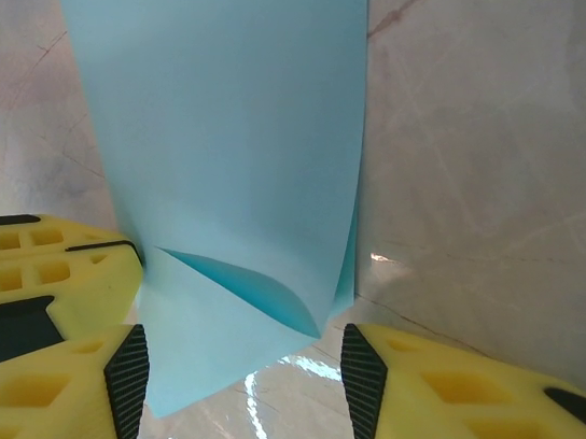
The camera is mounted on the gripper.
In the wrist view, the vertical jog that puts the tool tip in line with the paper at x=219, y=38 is 6.0 centimetres up.
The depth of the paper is 9.8 centimetres.
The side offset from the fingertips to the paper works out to 0.6 centimetres to the left.
